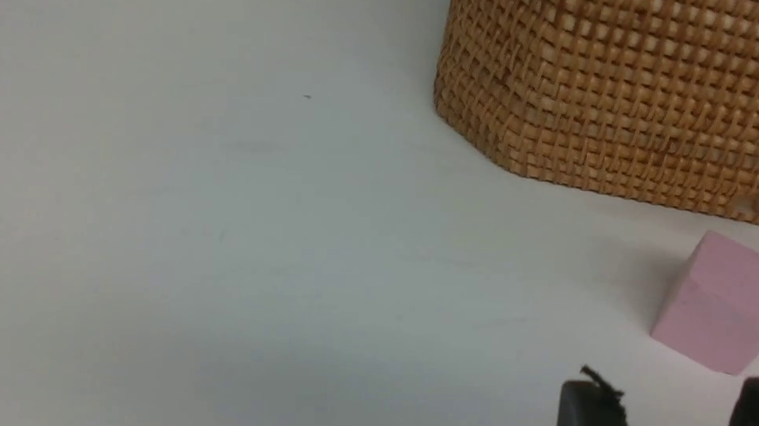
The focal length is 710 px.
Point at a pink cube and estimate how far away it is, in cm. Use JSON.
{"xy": [722, 300], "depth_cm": 25.0}
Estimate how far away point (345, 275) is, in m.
0.270
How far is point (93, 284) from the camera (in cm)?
24.6
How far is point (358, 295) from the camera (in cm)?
26.4
